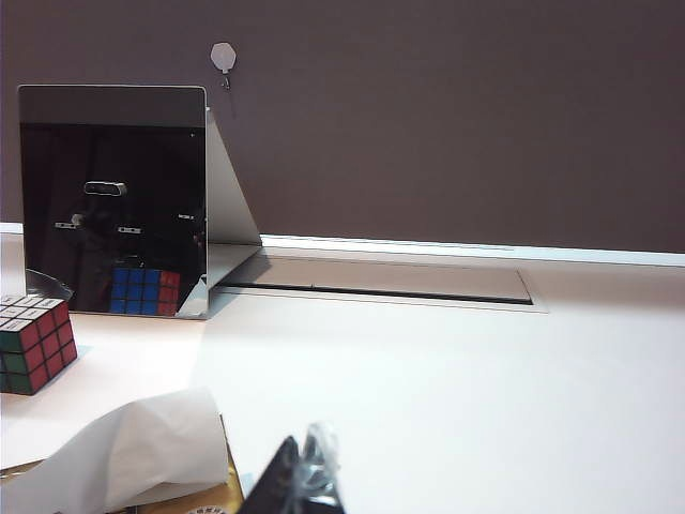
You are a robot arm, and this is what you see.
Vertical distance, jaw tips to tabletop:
7 inches
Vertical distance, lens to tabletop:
10 inches
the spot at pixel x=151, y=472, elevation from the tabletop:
3 inches
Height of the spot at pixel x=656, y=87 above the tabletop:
9 inches
